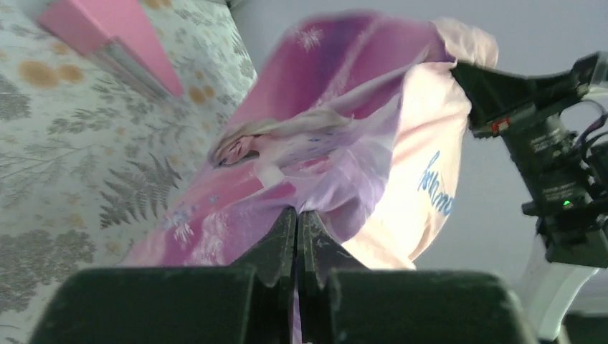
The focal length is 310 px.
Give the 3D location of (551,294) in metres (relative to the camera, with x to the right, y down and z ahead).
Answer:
(0.342, 0.166, 0.424)

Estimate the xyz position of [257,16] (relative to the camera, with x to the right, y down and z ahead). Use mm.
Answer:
(-132, -439, 844)

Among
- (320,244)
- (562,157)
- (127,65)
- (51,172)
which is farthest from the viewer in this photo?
(127,65)

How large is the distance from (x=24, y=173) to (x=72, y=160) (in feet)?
0.174

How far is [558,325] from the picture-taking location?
0.452m

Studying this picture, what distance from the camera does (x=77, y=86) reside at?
445mm

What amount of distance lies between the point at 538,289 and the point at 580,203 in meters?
0.160

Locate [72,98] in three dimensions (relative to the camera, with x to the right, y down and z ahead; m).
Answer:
(-0.333, -0.109, 0.434)

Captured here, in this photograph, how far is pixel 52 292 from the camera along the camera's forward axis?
0.357m

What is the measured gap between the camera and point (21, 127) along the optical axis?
0.378 metres

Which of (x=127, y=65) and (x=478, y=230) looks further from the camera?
(x=478, y=230)

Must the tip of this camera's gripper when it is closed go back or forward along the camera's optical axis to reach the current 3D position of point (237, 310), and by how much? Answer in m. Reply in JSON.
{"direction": "back", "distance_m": 0.117}

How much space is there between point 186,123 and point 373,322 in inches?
24.29

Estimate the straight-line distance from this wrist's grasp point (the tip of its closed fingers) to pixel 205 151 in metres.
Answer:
0.503

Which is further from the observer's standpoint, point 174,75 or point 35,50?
point 174,75

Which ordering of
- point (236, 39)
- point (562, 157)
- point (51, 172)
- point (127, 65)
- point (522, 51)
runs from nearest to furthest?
point (562, 157) → point (51, 172) → point (127, 65) → point (522, 51) → point (236, 39)

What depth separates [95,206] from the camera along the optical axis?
1.372 ft

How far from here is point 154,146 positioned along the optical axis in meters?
0.520

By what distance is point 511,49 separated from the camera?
64.9 centimetres

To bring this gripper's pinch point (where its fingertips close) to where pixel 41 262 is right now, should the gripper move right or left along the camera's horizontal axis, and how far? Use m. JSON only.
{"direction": "left", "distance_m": 0.306}

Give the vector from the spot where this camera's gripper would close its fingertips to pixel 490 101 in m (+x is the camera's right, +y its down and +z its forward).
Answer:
(0.209, -0.101, 0.192)

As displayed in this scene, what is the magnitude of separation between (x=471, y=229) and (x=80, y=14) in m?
0.909

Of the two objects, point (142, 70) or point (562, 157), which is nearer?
point (562, 157)

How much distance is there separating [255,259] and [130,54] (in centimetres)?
49.5

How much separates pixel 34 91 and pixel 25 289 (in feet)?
0.814

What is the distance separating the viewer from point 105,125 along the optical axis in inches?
18.17

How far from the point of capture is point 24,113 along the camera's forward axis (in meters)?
0.383
